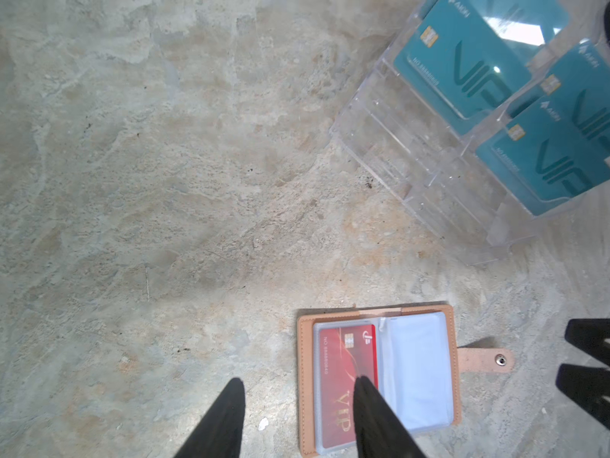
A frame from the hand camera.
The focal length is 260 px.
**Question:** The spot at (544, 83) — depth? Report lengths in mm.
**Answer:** 202 millimetres

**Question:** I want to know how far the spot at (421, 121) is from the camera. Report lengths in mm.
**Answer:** 283 millimetres

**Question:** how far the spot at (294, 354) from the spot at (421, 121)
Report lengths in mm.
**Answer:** 256 millimetres

